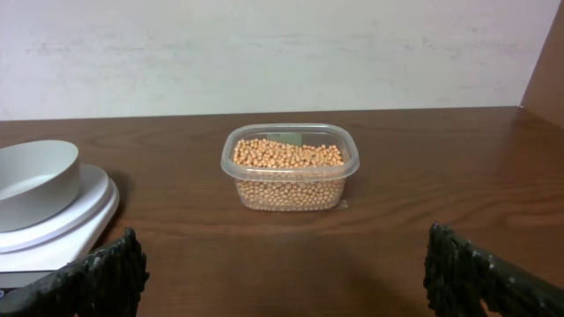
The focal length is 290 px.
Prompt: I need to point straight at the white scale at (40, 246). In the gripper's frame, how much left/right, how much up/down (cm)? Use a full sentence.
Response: Move the gripper 24 centimeters to the left and 13 centimeters down.

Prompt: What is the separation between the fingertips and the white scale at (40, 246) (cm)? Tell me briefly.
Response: Distance is 31 centimeters.

